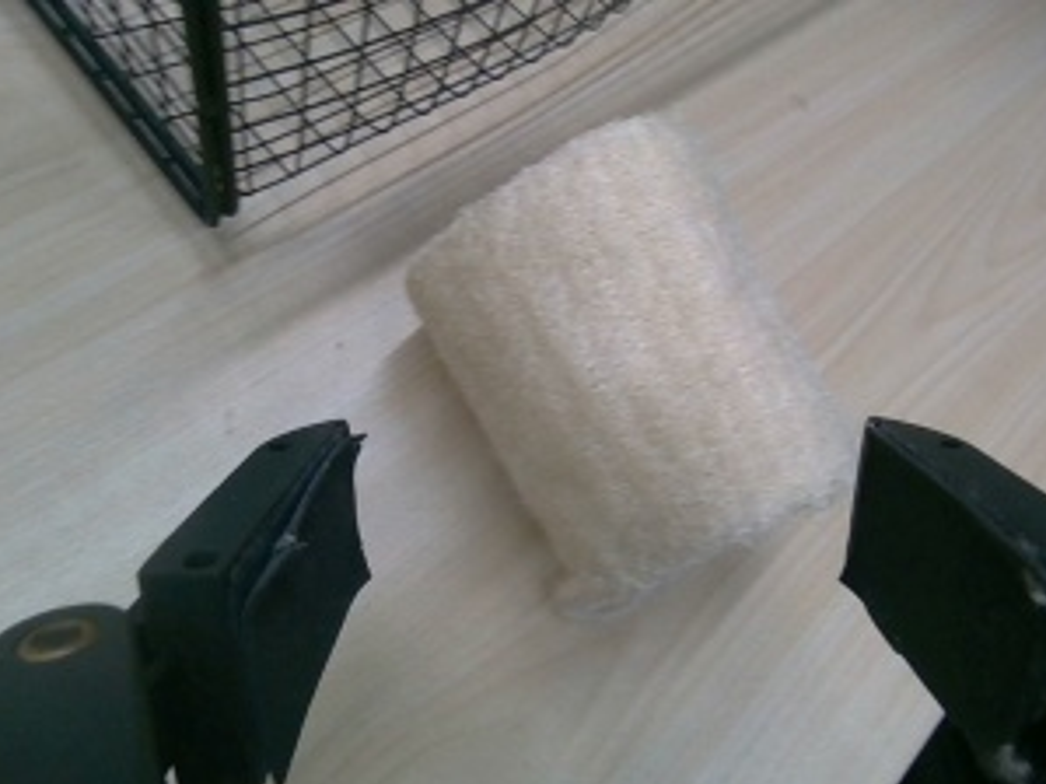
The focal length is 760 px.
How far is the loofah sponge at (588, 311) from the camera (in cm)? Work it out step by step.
Real size ≈ 7.2 cm
Opposite edges: (514, 181), (722, 549)
Apparent size = √((722 − 514)² + (549 − 181)²) = 423 px
Distance from the camera = focal length × real size ÷ apparent size = 760 × 7.2 ÷ 423 = 12.9 cm
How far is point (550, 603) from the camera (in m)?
0.170
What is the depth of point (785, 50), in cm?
25.5
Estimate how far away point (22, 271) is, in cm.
15.8
